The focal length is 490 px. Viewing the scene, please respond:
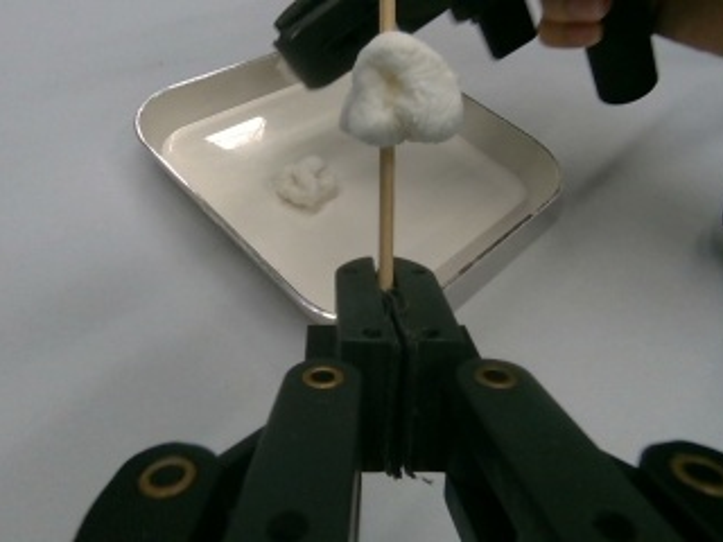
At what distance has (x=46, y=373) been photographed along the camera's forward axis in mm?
145

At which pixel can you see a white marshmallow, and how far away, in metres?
(403, 89), 0.089 metres

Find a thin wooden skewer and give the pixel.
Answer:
[387,213]

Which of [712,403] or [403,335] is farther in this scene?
[712,403]

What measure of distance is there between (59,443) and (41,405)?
0.046 feet

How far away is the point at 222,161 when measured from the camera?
215 mm

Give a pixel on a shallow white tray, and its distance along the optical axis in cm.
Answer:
(190, 107), 22.2 cm

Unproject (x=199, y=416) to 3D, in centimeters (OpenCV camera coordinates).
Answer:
(-4.9, 4.4, 14.6)

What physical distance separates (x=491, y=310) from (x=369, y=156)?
0.306ft

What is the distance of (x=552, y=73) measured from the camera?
1.078 feet

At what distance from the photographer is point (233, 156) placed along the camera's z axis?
21.7 centimetres

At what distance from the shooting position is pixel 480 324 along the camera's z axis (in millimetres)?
189

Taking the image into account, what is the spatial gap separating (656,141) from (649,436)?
0.196 meters

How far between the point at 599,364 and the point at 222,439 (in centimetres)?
13.8

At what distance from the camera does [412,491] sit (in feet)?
0.476

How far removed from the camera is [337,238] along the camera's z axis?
0.654ft

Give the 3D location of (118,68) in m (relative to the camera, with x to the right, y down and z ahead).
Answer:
(-0.127, -0.105, 0.246)

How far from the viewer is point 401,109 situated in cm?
8.8

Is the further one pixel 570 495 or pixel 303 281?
pixel 303 281

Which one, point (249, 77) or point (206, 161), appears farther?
point (249, 77)
